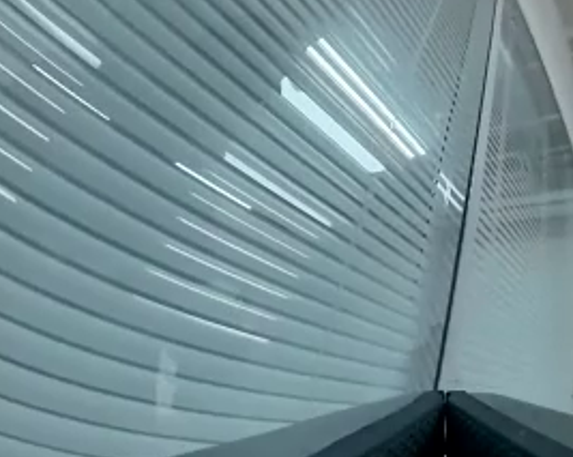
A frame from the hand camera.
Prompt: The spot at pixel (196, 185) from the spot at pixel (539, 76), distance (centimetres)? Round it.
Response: 119 cm.

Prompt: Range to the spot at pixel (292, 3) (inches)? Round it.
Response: 11 in.

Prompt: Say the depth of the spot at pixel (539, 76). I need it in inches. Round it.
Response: 32 in.

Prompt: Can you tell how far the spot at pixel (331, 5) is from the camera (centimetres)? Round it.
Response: 31 cm.

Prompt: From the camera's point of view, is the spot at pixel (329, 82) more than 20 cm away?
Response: Yes.

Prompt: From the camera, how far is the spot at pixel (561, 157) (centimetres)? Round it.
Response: 89 cm.

